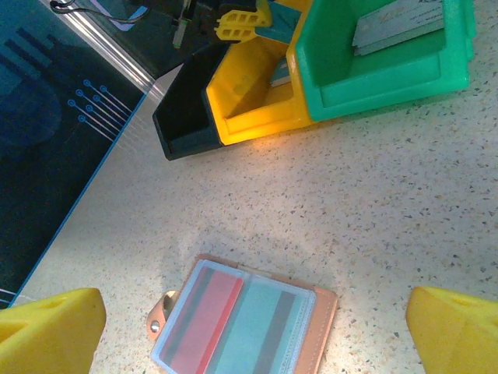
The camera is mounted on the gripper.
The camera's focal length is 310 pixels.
Looking down from my wrist, is the open salmon-pink bifold card holder near (325, 331) off to my left? (Y/N)
N

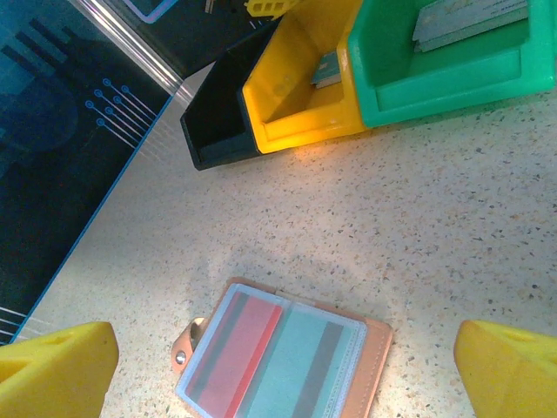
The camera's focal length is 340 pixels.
Looking down from my wrist, is the red credit card off to my left? (Y/N)
Y

